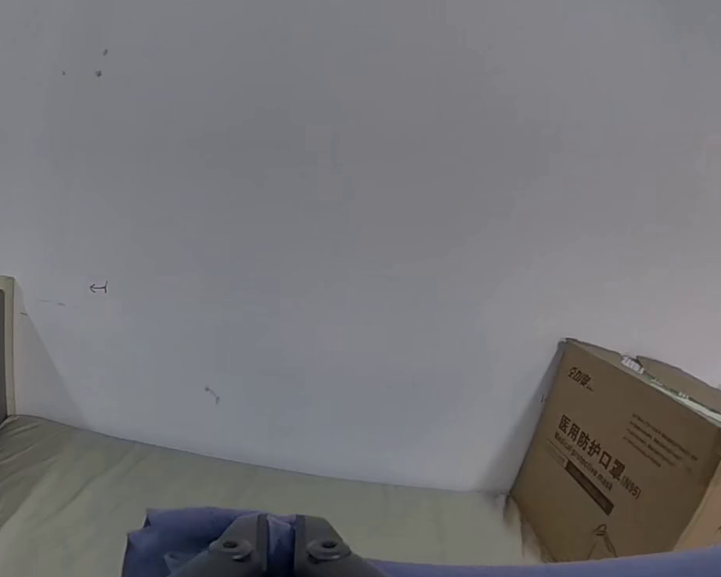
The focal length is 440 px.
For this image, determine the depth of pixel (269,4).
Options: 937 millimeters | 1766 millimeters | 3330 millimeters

937 millimeters

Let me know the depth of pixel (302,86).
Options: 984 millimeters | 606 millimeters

984 millimeters

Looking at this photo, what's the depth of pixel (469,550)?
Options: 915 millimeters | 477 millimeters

915 millimeters

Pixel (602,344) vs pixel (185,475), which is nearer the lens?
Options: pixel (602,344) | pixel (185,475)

pixel (185,475)

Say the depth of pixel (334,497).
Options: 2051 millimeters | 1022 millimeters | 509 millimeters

1022 millimeters

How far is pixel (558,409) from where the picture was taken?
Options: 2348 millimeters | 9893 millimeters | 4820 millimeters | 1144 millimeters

1144 millimeters

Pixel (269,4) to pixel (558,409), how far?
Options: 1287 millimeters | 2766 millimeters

1287 millimeters

